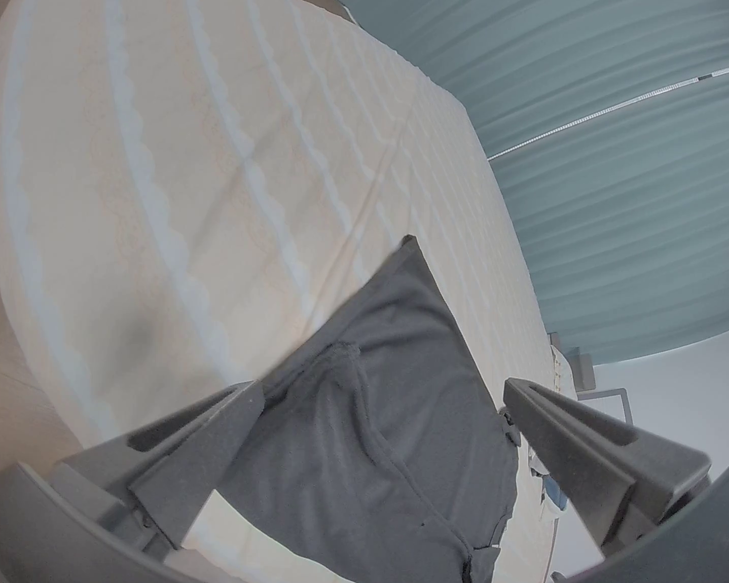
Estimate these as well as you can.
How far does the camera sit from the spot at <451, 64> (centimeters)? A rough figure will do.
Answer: Depth: 116 centimeters.
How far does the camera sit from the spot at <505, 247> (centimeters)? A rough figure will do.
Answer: Depth: 86 centimeters.
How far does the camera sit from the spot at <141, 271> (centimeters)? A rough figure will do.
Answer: Depth: 12 centimeters.
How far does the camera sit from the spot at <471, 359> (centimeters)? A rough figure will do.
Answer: Depth: 39 centimeters.
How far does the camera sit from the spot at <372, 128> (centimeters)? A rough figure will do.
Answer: Depth: 32 centimeters.
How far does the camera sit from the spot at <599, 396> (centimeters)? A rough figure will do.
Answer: Depth: 136 centimeters.
